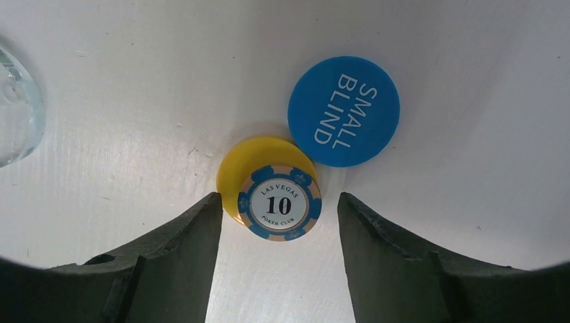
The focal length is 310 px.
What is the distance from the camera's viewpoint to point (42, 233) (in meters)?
0.17

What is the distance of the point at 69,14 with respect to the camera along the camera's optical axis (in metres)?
0.13

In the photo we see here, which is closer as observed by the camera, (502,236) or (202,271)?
(202,271)

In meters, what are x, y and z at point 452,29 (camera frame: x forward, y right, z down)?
(0.131, 0.071, -0.056)

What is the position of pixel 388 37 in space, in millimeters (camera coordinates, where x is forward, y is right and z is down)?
(133, 44, -53)

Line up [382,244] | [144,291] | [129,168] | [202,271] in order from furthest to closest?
1. [129,168]
2. [202,271]
3. [382,244]
4. [144,291]

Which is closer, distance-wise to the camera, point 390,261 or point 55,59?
point 390,261

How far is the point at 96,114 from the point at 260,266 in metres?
0.12

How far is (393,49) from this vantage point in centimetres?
13.4

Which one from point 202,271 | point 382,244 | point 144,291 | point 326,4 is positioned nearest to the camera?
point 144,291

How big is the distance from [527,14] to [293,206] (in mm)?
127

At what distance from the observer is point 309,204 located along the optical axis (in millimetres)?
141

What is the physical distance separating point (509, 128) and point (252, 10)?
0.13 metres

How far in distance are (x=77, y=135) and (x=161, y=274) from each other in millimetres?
115

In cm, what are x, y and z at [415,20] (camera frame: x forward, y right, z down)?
(13.0, 5.5, -5.9)

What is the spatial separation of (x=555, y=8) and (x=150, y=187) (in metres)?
0.20

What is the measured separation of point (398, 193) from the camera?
15.7cm

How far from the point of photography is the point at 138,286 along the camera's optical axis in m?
0.06

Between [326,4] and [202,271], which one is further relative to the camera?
[326,4]

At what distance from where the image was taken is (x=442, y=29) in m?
0.13

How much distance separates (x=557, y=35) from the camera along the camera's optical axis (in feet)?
0.43

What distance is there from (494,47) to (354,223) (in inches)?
3.87

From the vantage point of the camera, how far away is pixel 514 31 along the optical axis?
0.13 metres
